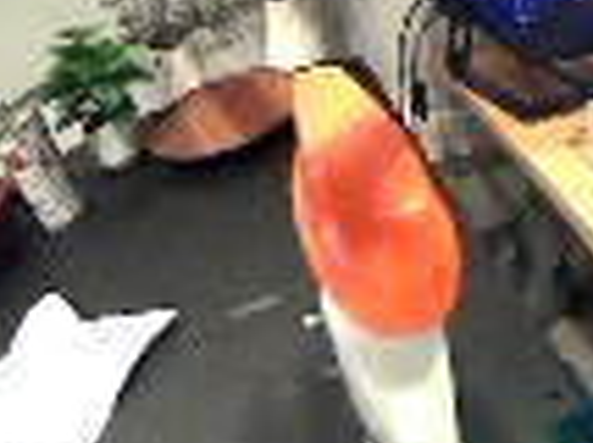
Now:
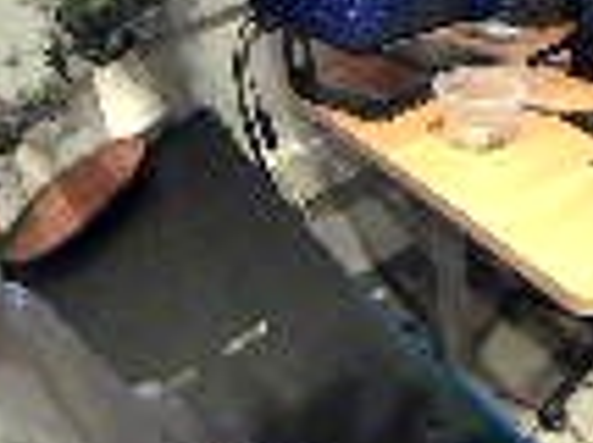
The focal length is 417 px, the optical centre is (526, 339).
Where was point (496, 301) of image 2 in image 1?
[565, 297]
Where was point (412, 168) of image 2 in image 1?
[547, 172]
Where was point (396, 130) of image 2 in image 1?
[537, 134]
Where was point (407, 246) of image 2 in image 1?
[496, 224]
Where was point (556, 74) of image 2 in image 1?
out of view
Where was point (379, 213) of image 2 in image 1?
[481, 189]
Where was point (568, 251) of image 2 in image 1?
out of view
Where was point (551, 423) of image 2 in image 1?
hidden
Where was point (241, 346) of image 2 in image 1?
hidden
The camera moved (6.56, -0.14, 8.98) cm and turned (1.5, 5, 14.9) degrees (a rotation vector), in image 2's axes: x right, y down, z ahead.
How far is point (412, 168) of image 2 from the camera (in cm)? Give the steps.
Same point in image 1: (547, 172)
Lens distortion: too large to triangulate
Depth by eye ≈ 46.8 cm
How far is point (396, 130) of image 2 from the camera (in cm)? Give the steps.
Same point in image 1: (537, 134)
Lens distortion: too large to triangulate
Depth by eye ≈ 52.7 cm
